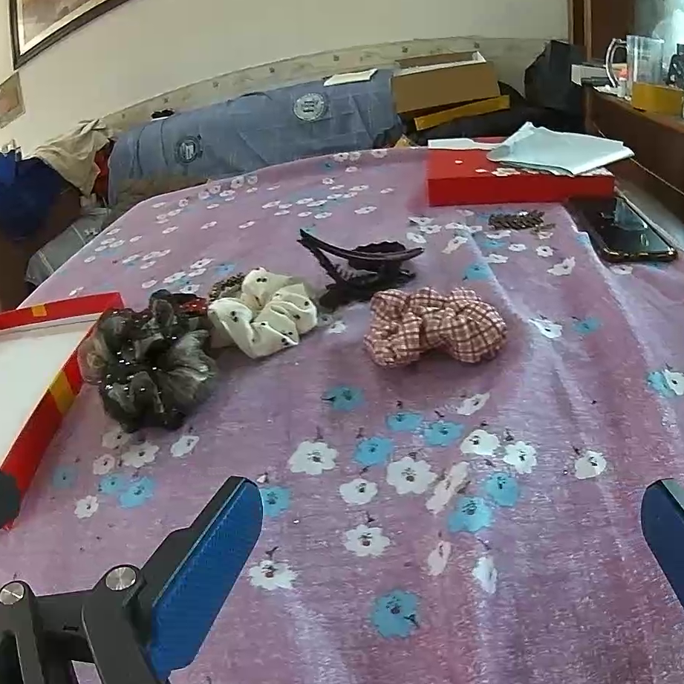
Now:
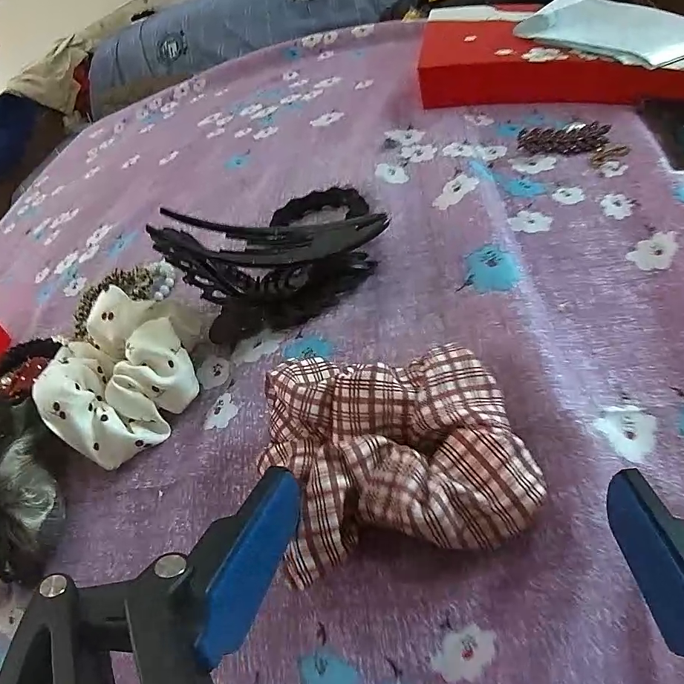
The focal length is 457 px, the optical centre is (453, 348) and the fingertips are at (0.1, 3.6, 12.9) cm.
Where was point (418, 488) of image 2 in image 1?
[453, 320]
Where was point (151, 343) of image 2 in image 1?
[294, 293]
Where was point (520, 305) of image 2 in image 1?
[492, 284]
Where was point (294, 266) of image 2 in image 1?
[376, 264]
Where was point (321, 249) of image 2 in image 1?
[391, 256]
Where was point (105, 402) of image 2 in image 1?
[261, 319]
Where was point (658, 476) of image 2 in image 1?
[563, 343]
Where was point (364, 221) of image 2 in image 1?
[409, 250]
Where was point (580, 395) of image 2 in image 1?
[522, 313]
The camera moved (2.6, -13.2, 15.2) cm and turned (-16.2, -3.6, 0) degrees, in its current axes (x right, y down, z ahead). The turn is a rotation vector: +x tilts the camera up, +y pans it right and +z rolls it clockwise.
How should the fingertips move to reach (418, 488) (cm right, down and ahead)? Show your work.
Same point in image 1: (453, 320)
Lens distortion: small
With the camera's turn undone = (453, 320) rotated by (16.2, 3.6, 0) degrees = (483, 184)
Parallax in y = 184 - 488 = -304 px
Pixels from centre = 184 - 348 = -164 px
Depth = (focal length * move down - pixels from centre * move ahead) / parallax = (457 * (-13.2) - (-164) * 15.2) / (-304) = (-6032.4 - (-2492.8)) / (-304) = -3539.6 / (-304) = 11.6 cm
Right of the camera = (x - centre x) * depth / focal length = (418 - 453) * 11.6 / 457 = -0.9 cm
Down from the camera = (y - centre y) * depth / focal length = (488 - 348) * 11.6 / 457 = 3.6 cm
From the fingertips = (right, down, depth) - fingertips = (-0.9, 3.6, 11.6) - (0.1, 3.6, 12.9) = (-1.0, 0.0, -1.3) cm
Between the fingers? yes
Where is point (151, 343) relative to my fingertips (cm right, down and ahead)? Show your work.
Same point in image 1: (294, 293)
Lens distortion: large, but it mostly cancels out here
With the camera's turn undone = (294, 293) rotated by (16.2, 3.6, 0) degrees = (315, 156)
Parallax in y = 156 - 343 = -187 px
Pixels from centre = 156 - 348 = -192 px
Depth = (focal length * move down - pixels from centre * move ahead) / parallax = (457 * (-13.2) - (-192) * 15.2) / (-187) = (-6032.4 - (-2918.4)) / (-187) = -3114 / (-187) = 16.7 cm
Right of the camera: about -13.1 cm
Down from the camera: about -0.2 cm
From the fingertips = (right, down, depth) - fingertips = (-13.1, -0.2, 16.7) - (0.1, 3.6, 12.9) = (-13.2, -3.8, 3.8) cm
Between the fingers? no
